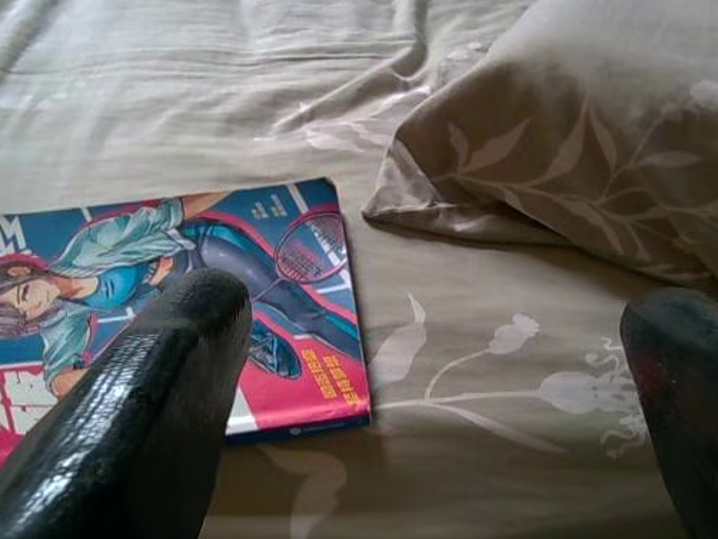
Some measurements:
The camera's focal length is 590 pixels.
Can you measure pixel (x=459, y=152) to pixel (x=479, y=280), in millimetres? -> ~79 mm
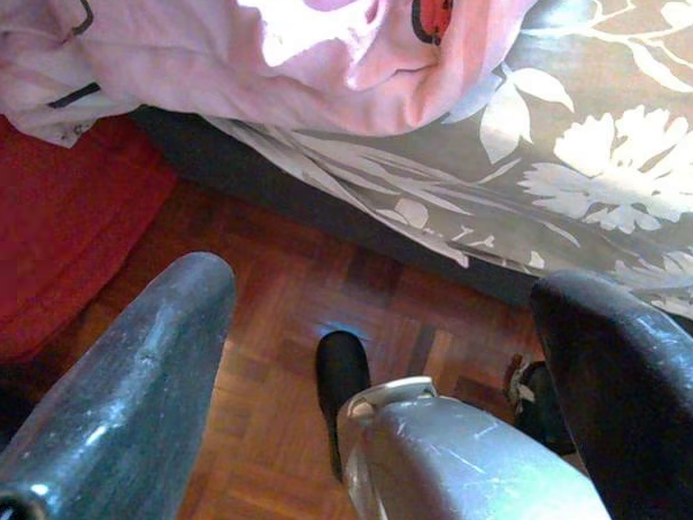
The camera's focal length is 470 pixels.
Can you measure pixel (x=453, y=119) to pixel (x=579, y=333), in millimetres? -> ~210 mm
